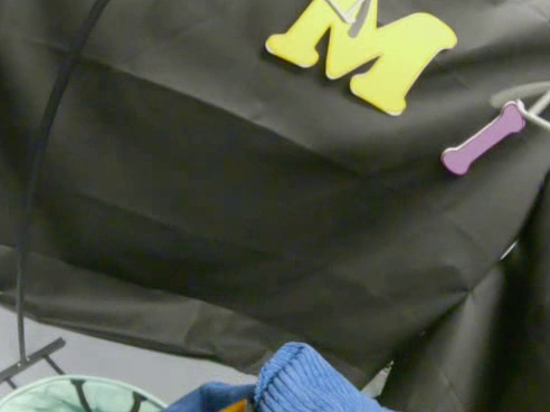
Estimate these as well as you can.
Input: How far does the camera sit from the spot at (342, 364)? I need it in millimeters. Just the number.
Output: 1137
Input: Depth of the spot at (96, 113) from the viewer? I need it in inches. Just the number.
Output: 25.7
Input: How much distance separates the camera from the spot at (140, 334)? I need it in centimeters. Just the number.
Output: 104.1
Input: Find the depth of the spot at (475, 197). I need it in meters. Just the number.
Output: 0.870
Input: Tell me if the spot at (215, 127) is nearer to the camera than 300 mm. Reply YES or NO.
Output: NO.
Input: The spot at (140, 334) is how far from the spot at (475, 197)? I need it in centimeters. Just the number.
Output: 112.8
